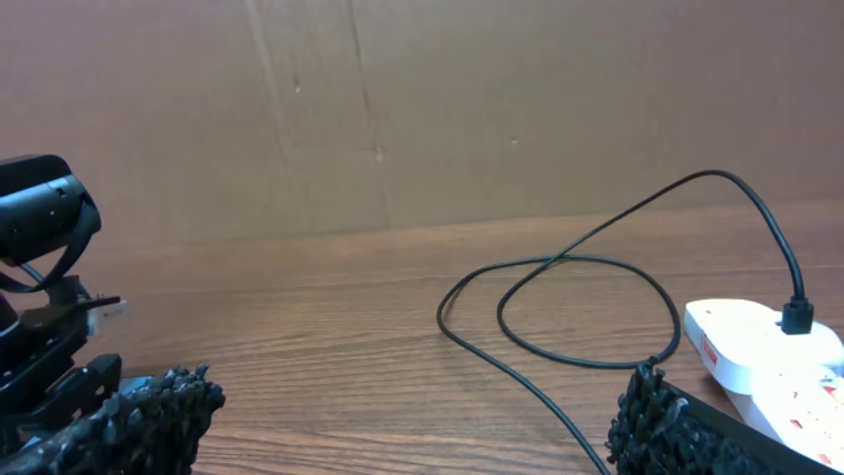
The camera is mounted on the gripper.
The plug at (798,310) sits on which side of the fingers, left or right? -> right
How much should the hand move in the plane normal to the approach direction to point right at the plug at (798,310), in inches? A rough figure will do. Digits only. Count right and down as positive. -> (10, 3)
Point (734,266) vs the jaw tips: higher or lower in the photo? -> higher
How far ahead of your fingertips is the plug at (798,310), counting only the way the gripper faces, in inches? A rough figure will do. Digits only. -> 6
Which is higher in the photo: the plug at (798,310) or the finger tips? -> the plug at (798,310)
